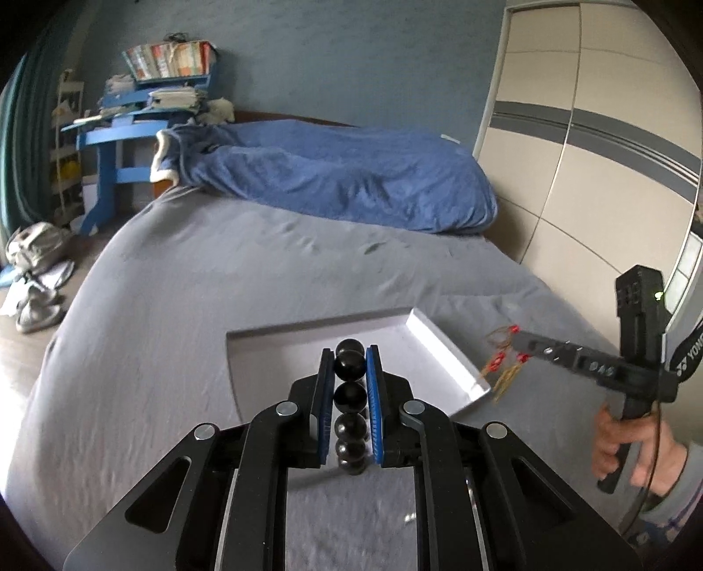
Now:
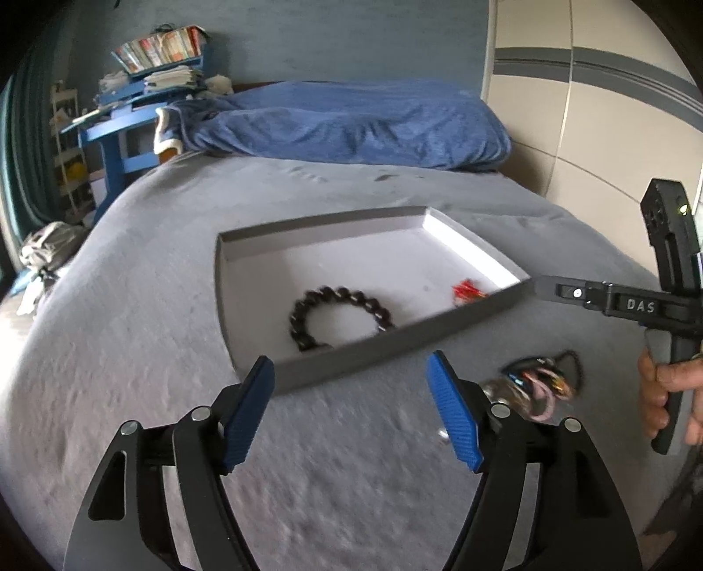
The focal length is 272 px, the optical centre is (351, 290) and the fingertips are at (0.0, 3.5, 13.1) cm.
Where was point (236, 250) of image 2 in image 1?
[241, 346]
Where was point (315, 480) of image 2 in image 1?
[321, 547]
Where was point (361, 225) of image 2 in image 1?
[351, 326]
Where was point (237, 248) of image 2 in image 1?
[242, 344]
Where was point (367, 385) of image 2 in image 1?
[355, 482]
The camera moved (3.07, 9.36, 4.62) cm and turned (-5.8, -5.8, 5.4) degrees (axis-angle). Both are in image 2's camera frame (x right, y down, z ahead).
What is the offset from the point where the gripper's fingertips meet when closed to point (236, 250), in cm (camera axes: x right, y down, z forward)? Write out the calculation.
Match in image 1: (241, 346)
Lens distortion: too large to triangulate
Depth ~ 28.5 cm
Right of the camera ~ -13.1 cm
Down from the camera ~ -4.5 cm
Offset = (right, down, depth) - fingertips = (-13.1, -4.5, 28.5) - (0.0, 3.5, 13.1) = (-13.1, -8.0, 15.4) cm
Between the fingers? no
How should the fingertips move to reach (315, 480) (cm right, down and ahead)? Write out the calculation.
Match in image 1: (321, 547)
Lens distortion: large, but it mostly cancels out here
Corrected for the turn = (321, 547) rotated by (5.8, 5.8, -5.4) degrees = (371, 499)
Disparity in x = 371 - 315 = 56 px
Pixels from centre = 371 - 351 = 20 px
Depth = (focal length * move right - pixels from centre * move ahead) / disparity = (272 * 3.07 - 20 * 4.62) / 56 = (835.04 - 92.4) / 56 = 742.64 / 56 = 13.3 cm
Right of the camera ~ -2.2 cm
Down from the camera ~ 11.5 cm
Offset = (right, down, depth) - fingertips = (-2.2, 11.5, 13.3) - (0.0, 3.5, 13.1) = (-2.2, 8.0, 0.2) cm
Between the fingers? no
